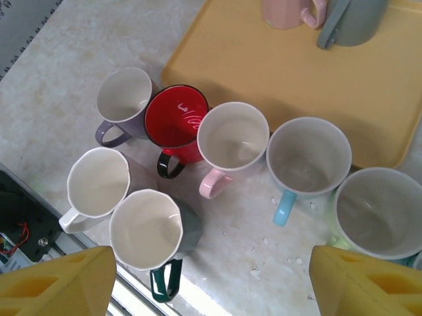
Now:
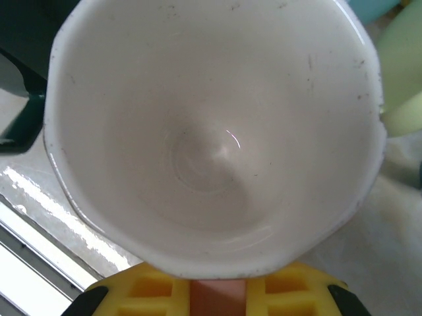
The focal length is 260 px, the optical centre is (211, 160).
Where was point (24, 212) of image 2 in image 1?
[172, 306]
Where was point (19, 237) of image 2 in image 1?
out of view
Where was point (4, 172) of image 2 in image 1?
hidden
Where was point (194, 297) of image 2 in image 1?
on the gripper
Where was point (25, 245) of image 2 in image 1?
out of view
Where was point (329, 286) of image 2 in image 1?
on the gripper
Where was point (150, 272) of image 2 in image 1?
on the gripper
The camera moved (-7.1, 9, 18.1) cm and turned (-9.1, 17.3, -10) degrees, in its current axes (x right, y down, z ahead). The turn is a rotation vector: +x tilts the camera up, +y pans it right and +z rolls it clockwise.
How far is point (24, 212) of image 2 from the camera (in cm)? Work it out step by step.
Same point in image 1: (172, 306)
Lens distortion: small
Corrected for the turn = (172, 306) rotated by (9.1, -17.3, 10) degrees = (69, 252)
Disparity in x = 69 - 24 = 45 px
Pixels from centre = 69 - 211 = -142 px
Depth = (focal length * move right - pixels from centre * move ahead) / disparity = (260 * (-7.1) - (-142) * 18.1) / 45 = (-1846 - (-2570.2)) / 45 = 724.2 / 45 = 16.1 cm
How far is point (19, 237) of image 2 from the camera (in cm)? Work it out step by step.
Same point in image 1: out of view, so can't triangulate
Depth: about 15.4 cm
